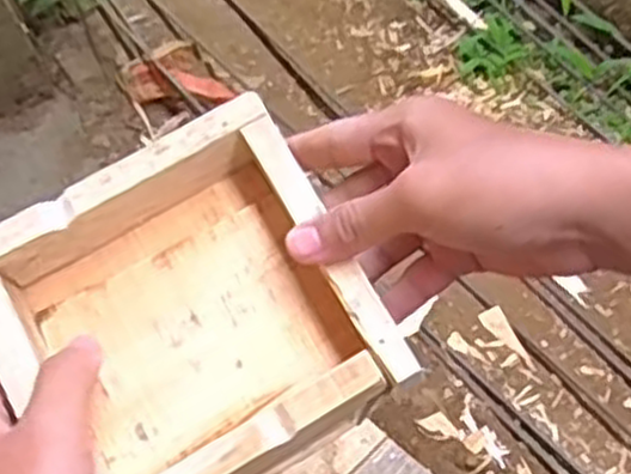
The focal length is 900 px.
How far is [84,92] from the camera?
4.135 ft

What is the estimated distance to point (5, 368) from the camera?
0.388 m

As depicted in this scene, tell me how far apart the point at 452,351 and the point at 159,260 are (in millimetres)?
554

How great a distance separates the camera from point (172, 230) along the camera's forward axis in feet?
1.430

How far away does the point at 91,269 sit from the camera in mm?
432

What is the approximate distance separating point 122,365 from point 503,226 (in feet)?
0.600

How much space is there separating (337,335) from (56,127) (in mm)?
921

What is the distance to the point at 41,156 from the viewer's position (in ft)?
3.876

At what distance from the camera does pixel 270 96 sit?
1.280 m

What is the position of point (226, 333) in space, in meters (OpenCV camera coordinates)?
(-0.039, 0.044, 0.411)

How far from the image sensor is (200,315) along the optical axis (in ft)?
1.360

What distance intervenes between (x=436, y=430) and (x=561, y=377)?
165 millimetres

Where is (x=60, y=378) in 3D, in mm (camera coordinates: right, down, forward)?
(-99, 57, 369)

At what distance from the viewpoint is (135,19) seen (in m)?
1.333

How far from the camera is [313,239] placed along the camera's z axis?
378 millimetres

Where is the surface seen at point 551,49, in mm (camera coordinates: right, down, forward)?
(334, -263, 1259)
